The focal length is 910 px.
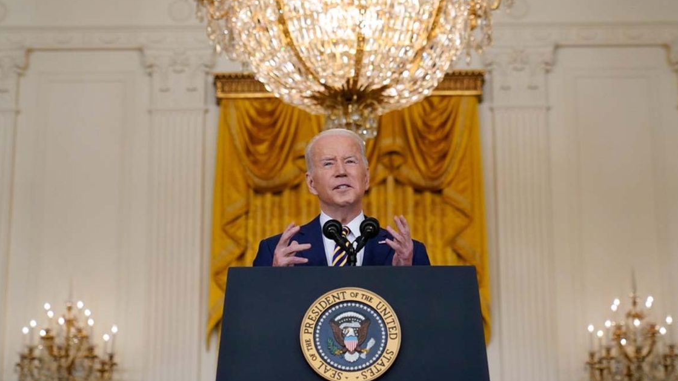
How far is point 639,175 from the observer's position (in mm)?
8349

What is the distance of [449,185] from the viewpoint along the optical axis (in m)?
8.17

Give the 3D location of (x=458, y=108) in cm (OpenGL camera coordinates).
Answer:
(110, 75, -832)

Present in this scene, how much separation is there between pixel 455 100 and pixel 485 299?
6.01 ft

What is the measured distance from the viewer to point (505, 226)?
8.19m

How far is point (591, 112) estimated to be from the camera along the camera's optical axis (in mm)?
8474

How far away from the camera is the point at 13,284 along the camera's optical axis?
27.1 feet

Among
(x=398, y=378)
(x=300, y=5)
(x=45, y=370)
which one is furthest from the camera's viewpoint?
(x=45, y=370)

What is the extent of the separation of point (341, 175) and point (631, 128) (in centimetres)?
570

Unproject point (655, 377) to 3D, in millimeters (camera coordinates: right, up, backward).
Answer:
(2727, -1609, -7846)

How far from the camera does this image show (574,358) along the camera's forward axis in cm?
797

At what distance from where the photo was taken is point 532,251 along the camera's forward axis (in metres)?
8.14

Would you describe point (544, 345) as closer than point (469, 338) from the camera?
No

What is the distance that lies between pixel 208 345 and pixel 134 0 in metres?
3.38

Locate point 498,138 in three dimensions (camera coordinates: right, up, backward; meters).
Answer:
(1.46, 0.48, -8.34)

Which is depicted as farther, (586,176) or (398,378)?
(586,176)

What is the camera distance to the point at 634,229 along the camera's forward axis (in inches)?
325

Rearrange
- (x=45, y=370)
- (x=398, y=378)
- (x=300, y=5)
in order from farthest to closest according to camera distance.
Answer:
(x=45, y=370) → (x=300, y=5) → (x=398, y=378)

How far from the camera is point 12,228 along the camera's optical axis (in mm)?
8401

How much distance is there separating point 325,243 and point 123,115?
549cm

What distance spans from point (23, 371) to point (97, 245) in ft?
4.15

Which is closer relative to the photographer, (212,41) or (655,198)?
(212,41)

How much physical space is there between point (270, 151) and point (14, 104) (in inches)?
98.2
